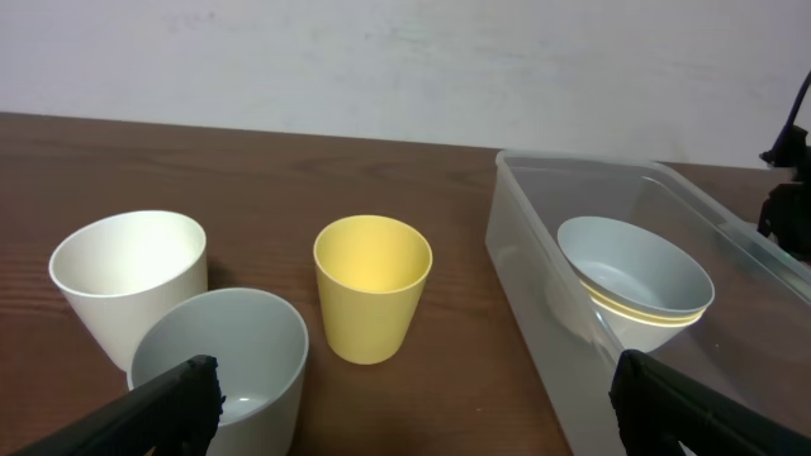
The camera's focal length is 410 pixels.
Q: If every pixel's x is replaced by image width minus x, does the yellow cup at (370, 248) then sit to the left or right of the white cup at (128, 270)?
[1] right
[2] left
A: 2
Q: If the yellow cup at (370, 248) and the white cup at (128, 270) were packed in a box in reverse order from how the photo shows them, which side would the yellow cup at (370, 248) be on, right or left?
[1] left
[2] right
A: 1
